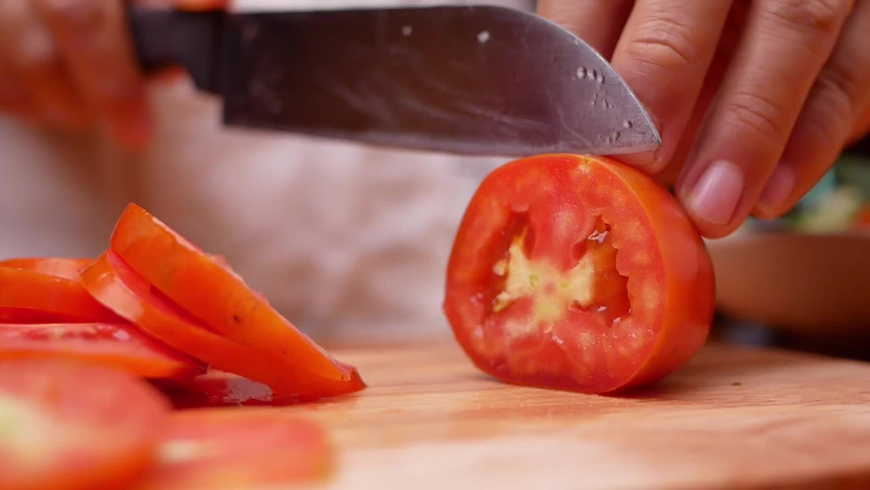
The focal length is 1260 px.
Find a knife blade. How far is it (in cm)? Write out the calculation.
Location: (406, 79)
Opposite edges: (136, 44), (641, 105)
Size in the image = sqrt((641 - 136)**2 + (105 - 44)**2) = 509 px
Actual size ~ 12.3 cm
Distance from the camera = focal length * actual size / size in the image = 1260 * 12.3 / 509 = 30.4 cm
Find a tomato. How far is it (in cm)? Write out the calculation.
Location: (199, 337)
Opposite edges: (81, 273), (359, 389)
Size in the image = sqrt((359 - 81)**2 + (389 - 273)**2) = 301 px
Actual size ~ 5.7 cm
Distance from the camera = focal length * actual size / size in the image = 1260 * 5.7 / 301 = 23.9 cm
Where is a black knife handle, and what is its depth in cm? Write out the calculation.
Location: (179, 43)
Opposite edges: (128, 21), (220, 60)
Size in the image = sqrt((220 - 128)**2 + (60 - 21)**2) = 100 px
Actual size ~ 2.9 cm
Distance from the camera = focal length * actual size / size in the image = 1260 * 2.9 / 100 = 36.5 cm
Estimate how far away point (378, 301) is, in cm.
47.7
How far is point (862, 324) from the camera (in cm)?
33.5
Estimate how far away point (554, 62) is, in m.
0.272
